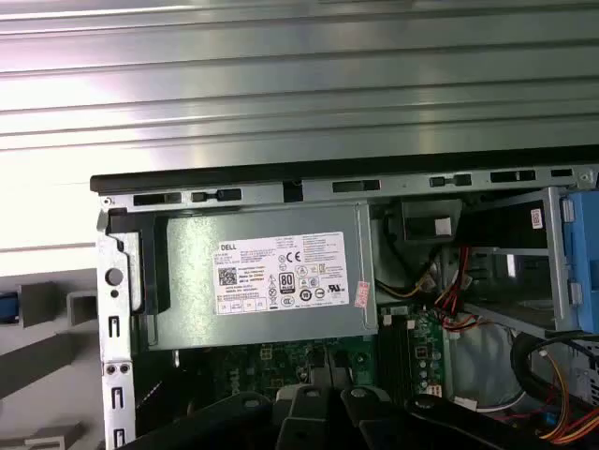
**Question:** How far is pixel x=156, y=26 from me, looking through this camera?
**Answer:** Roughly 37.8 cm from the viewpoint.

**Question:** Distance of pixel x=89, y=247 from the lens?
**Answer:** That's 36.8 cm.

**Question:** Depth of pixel x=492, y=408 from the viewer?
**Answer:** Estimated at 35.9 cm.

**Question:** Distance of pixel x=43, y=209 from the lens?
**Answer:** Estimated at 36.9 cm.

**Question:** Give me the range from the camera to pixel x=518, y=208.
**Answer:** Around 25.1 cm.

**Question:** I need to know: is pixel x=273, y=86 over 20 cm from the camera? Write 1 for yes and 0 for no.
**Answer:** 1

**Question:** Range to pixel x=487, y=18?
**Answer:** Roughly 38.7 cm from the viewpoint.

